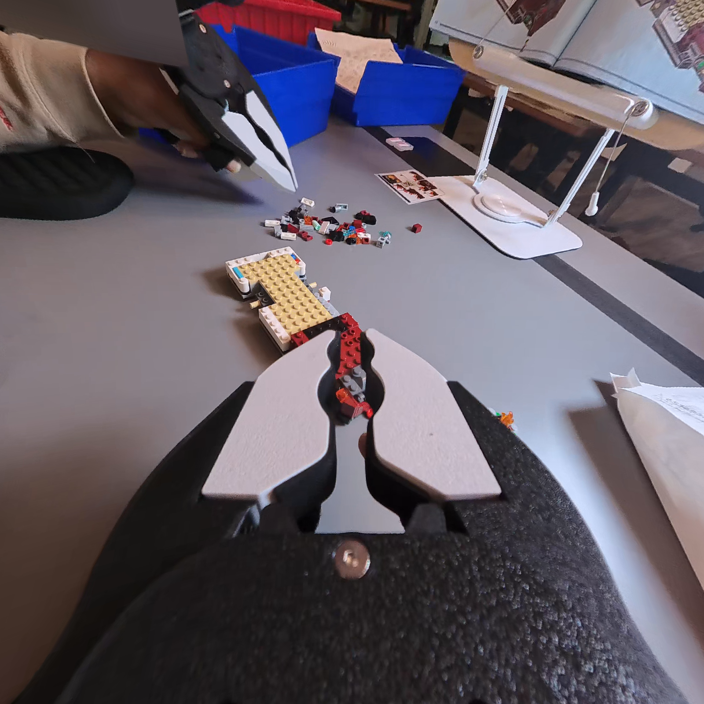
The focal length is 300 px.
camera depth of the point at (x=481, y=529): 0.06 m
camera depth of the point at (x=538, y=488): 0.06 m
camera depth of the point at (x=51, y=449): 0.17 m
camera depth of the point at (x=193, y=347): 0.23 m
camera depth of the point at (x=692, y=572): 0.18 m
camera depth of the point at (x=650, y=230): 2.49 m
